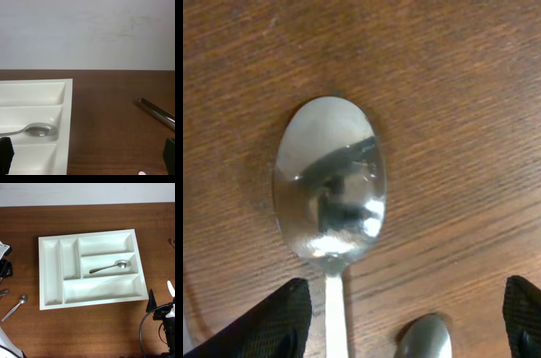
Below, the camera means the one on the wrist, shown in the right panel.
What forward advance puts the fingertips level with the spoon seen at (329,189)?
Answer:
Around 3.6 centimeters.
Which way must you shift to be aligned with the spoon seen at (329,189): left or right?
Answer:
Left.
